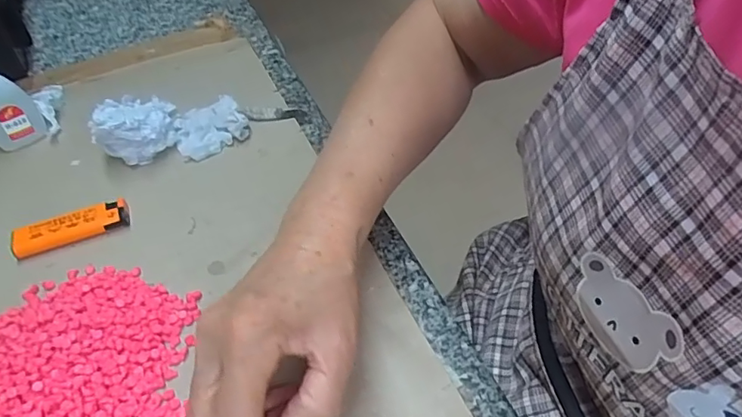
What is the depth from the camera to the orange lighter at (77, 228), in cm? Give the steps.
Edge pixels: (10, 247), (128, 209)
True size across the line of sight ≈ 9.2 cm
Size in the image = √((128 − 10)² + (247 − 209)²) = 124 px
Focal length ≈ 520 px
Depth = focal length × true size ÷ size in the image = 520 × 9.2 ÷ 124 = 38.6 cm
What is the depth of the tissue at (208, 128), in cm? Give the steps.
Edge pixels: (177, 149), (245, 115)
True size across the line of sight ≈ 6.6 cm
Size in the image = √((245 − 177)² + (149 − 115)²) = 76 px
Depth = focal length × true size ÷ size in the image = 520 × 6.6 ÷ 76 = 45.2 cm
